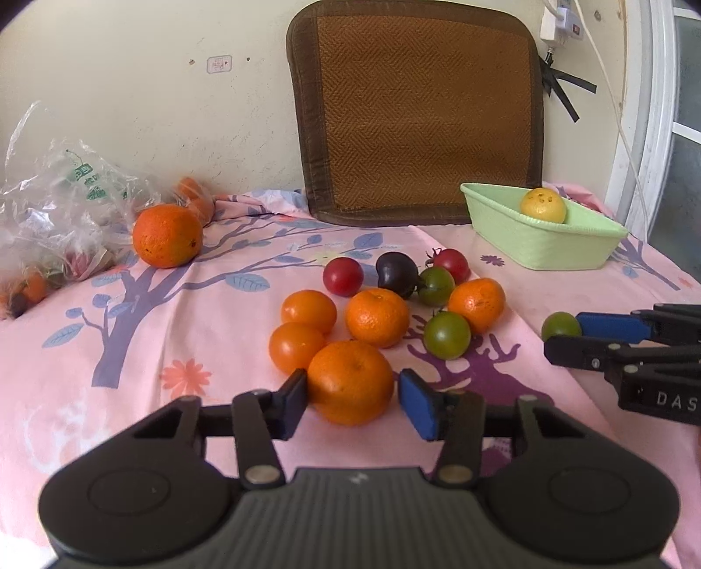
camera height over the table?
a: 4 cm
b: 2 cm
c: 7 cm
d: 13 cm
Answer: d
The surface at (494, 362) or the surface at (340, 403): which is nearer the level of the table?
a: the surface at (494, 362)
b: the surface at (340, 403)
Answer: a
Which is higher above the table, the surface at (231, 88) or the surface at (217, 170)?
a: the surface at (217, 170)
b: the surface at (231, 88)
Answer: b
